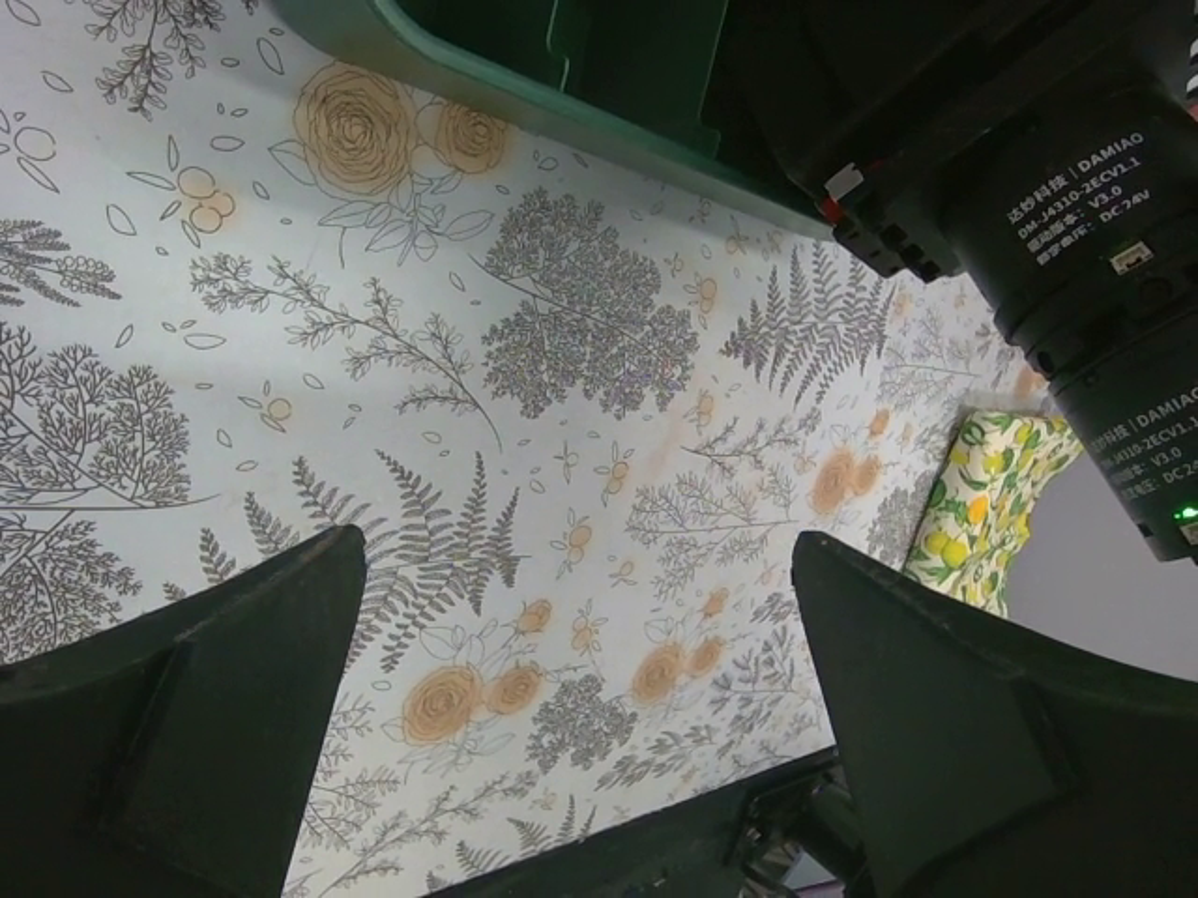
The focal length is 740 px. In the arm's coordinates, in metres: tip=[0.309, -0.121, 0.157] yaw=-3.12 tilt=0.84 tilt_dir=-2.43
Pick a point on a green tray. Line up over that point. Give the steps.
Green tray: at (605, 75)
Where the gripper would land: (316, 391)
Gap right in the picture ≈ 0.104 m
Gap up in the picture ≈ 0.100 m
Picture right, in the arm's axes = (cos(yaw), sin(yaw)) = (cos(-3.12), sin(-3.12)) = (-1.000, -0.022)
Picture up, in the arm's axes = (-sin(yaw), cos(yaw)) = (0.022, -1.000)
Move = gap right × picture right + gap up × picture up = 0.104 × (-1.000, -0.022) + 0.100 × (0.022, -1.000) = (-0.102, -0.102) m
New position = tip + move = (0.309, -0.121) + (-0.102, -0.102) = (0.207, -0.223) m
Length of the move = √((-0.102)² + (-0.102)²) = 0.144 m
Lined up to begin with (within 0.02 m)? 0.144 ≥ 0.02, so no
